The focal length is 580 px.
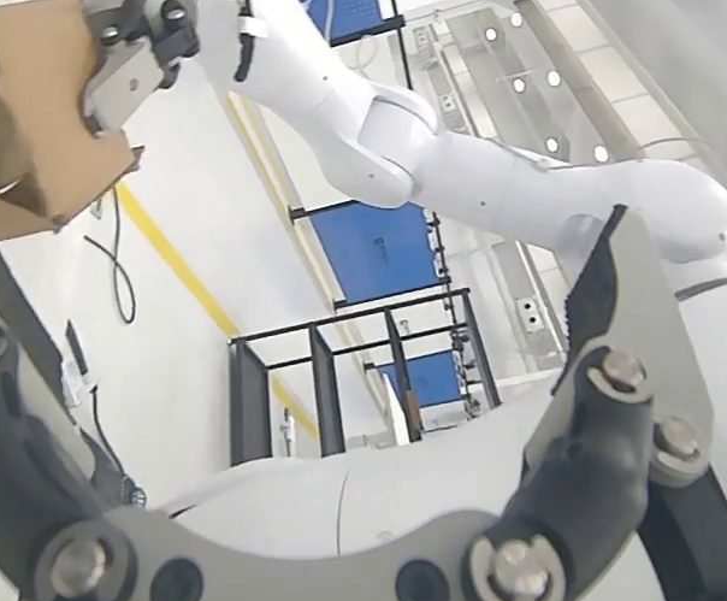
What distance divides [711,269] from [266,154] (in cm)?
366.8

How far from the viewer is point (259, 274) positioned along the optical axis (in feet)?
10.713

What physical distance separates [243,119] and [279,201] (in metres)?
0.711

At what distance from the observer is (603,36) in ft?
18.374

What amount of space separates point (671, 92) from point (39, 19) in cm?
620.7

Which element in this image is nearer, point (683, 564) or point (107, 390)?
point (683, 564)

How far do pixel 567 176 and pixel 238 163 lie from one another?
3.000 m

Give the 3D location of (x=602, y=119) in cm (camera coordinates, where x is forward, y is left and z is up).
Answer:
(562.5, -235.8, 175.5)

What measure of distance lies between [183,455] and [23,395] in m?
2.090

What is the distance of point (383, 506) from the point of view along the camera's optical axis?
49.9cm

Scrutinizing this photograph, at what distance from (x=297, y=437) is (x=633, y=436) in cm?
338.2

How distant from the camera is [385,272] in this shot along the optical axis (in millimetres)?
4983

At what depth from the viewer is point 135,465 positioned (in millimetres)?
1711

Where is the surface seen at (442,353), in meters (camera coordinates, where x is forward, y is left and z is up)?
(3.815, -0.489, -0.320)

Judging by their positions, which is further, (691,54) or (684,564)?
(691,54)

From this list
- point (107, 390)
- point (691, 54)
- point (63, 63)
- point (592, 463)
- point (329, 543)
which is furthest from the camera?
point (691, 54)

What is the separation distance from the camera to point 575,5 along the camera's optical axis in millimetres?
5718

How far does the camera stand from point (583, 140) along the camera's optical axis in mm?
5942

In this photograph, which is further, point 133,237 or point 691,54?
point 691,54

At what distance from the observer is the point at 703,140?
5171mm

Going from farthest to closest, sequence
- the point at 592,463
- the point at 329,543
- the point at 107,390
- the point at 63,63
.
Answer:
the point at 107,390 → the point at 329,543 → the point at 63,63 → the point at 592,463

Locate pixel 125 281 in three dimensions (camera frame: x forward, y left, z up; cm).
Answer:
(182.1, 76.4, 5.4)

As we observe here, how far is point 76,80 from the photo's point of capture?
0.686 ft
